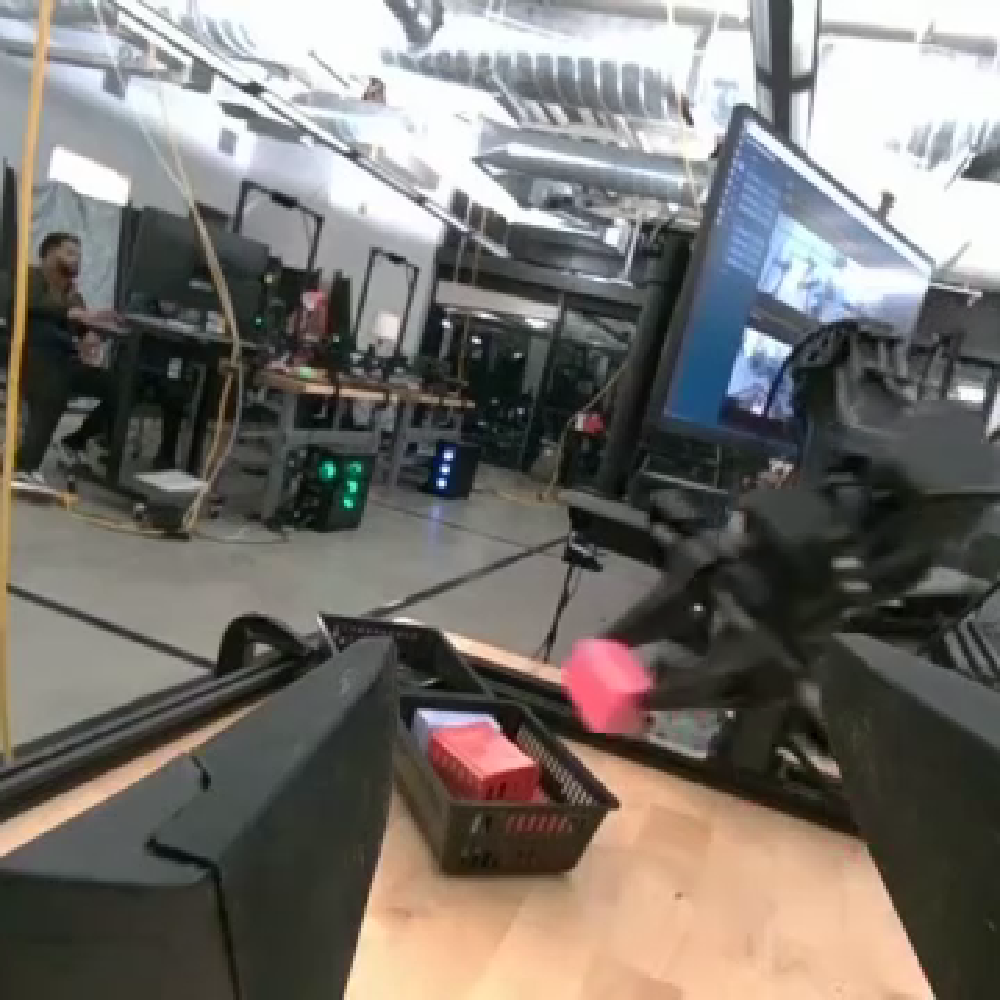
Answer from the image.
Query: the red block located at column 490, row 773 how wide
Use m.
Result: 0.067 metres
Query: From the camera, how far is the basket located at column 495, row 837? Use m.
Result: 0.512 metres
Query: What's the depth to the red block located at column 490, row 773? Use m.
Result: 0.529 metres
